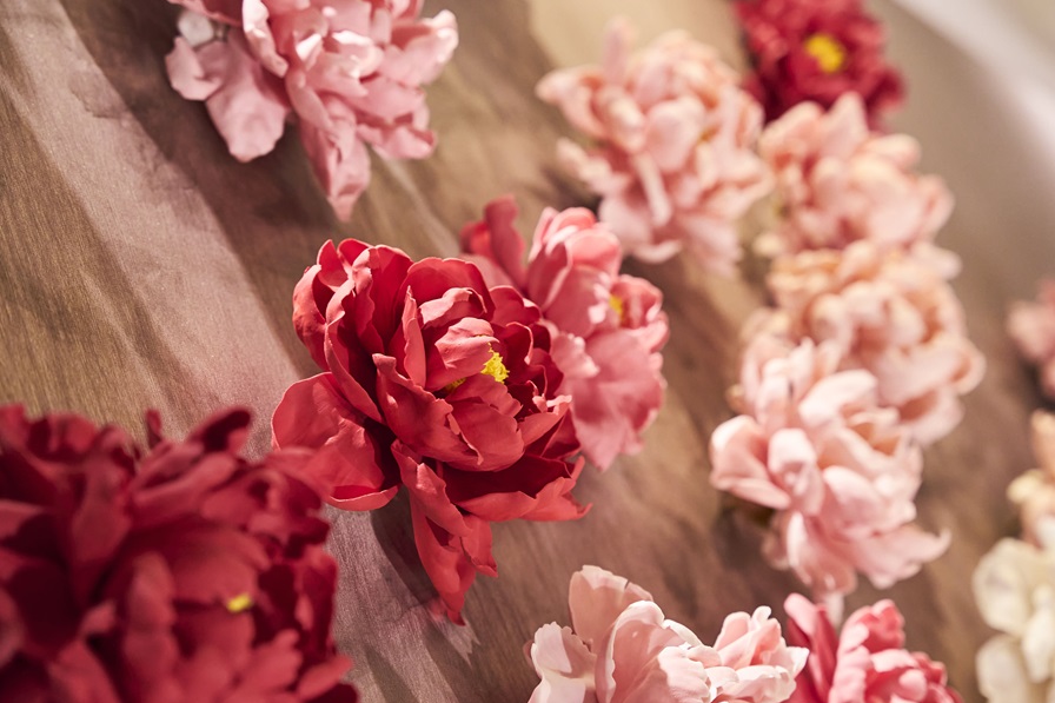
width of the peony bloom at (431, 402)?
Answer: 4.3in.
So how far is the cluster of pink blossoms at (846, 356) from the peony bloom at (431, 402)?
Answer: 9.3in.
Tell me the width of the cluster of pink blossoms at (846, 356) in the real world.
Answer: 3.9in.
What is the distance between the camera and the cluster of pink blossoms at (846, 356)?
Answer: 23.2in.
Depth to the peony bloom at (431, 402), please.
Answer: 16.1in.
